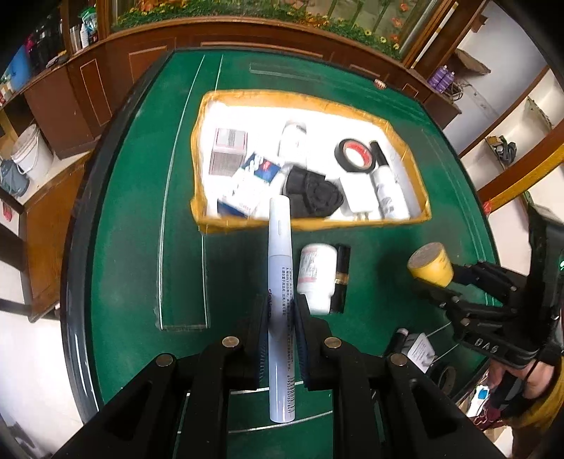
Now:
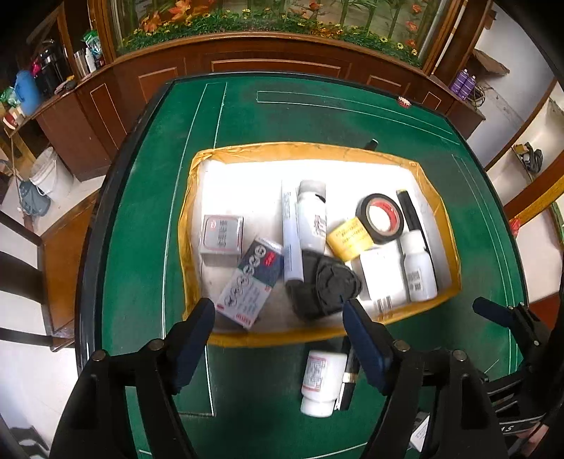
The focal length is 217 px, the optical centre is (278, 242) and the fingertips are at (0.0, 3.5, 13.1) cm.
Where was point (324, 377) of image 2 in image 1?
[319, 267]
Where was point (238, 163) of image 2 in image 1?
[238, 106]
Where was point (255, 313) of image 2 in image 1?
[255, 203]
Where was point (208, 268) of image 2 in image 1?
[211, 176]
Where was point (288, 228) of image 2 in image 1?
[282, 146]
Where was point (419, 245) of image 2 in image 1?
[389, 177]
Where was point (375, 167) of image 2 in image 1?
[350, 121]
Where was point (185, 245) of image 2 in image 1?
[196, 150]
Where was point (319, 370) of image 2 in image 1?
[314, 260]
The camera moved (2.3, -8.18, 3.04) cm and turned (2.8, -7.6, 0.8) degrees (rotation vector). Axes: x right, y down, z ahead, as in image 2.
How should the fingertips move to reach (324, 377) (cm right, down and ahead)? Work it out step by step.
In image 1: (319, 267)
Lens distortion: too large to triangulate
Estimated depth ≈ 15.1 cm
Right of the camera ≈ 3.8 cm
Down from the camera ≈ 11.1 cm
Offset = (right, down, depth) − fingertips = (3.8, 11.1, 15.1) − (0.0, 3.5, 13.1) = (3.8, 7.6, 2.0) cm
Between the fingers? no
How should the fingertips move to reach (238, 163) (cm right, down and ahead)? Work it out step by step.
In image 1: (238, 106)
Lens distortion: too large to triangulate
Estimated depth ≈ 23.1 cm
Right of the camera ≈ -4.6 cm
Down from the camera ≈ -9.0 cm
Offset = (right, down, depth) − fingertips = (-4.6, -9.0, 23.1) − (0.0, 3.5, 13.1) = (-4.6, -12.5, 10.0) cm
Between the fingers? no
